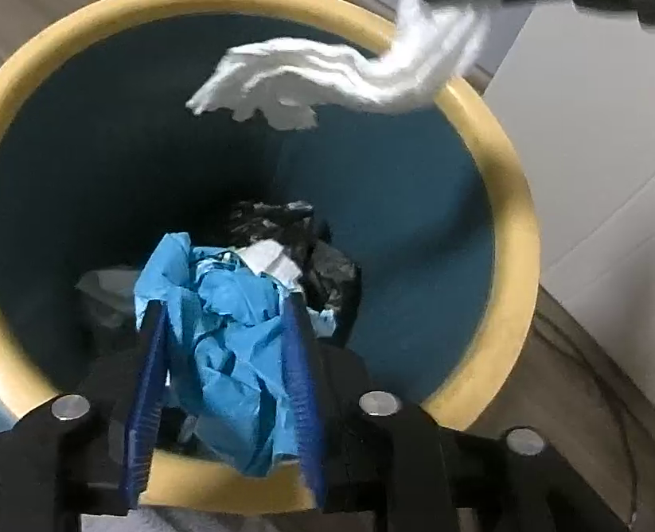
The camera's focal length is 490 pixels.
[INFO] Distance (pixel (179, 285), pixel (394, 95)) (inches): 3.3
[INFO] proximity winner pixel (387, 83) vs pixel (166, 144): pixel (387, 83)
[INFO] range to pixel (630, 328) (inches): 18.3
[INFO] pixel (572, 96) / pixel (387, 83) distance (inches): 11.9
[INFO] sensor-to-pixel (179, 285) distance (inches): 5.1
